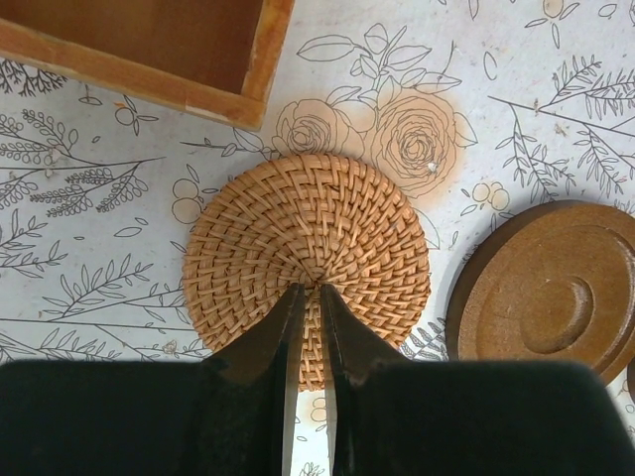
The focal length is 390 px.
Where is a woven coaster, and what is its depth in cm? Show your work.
Pixel: (312, 220)
Opposite edges: (201, 217), (419, 315)
Size in pixels = √((419 - 201)² + (315 - 217)²) = 239 px
Physical size ≈ 9.7 cm
Depth = focal length × physical size / size in pixels = 390 × 9.7 / 239 = 15.8 cm
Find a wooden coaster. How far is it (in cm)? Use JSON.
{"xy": [543, 292], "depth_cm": 17.6}
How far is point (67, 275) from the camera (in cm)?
13.6
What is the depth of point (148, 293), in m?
0.144
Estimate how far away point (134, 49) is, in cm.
12.0
